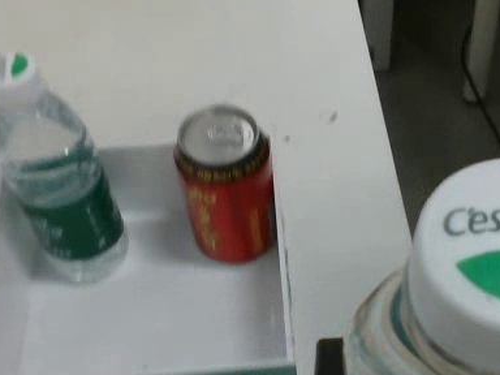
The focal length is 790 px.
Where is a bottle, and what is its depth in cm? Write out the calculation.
Position in the image: (51, 167)
Edge pixels: (9, 186), (94, 147)
Size in the image = √((94 − 9)² + (186 − 147)²) = 94 px
Actual size ≈ 5.8 cm
Depth = focal length × actual size ÷ size in the image = 790 × 5.8 ÷ 94 = 48.7 cm
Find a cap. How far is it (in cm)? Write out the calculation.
Position in the image: (11, 73)
Edge pixels: (5, 53), (22, 104)
Size in the image = √((22 − 5)² + (104 − 53)²) = 54 px
Actual size ≈ 3.1 cm
Depth = focal length × actual size ÷ size in the image = 790 × 3.1 ÷ 54 = 45.4 cm
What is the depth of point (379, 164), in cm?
66.4
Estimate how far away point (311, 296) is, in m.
0.59
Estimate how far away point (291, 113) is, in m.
0.70
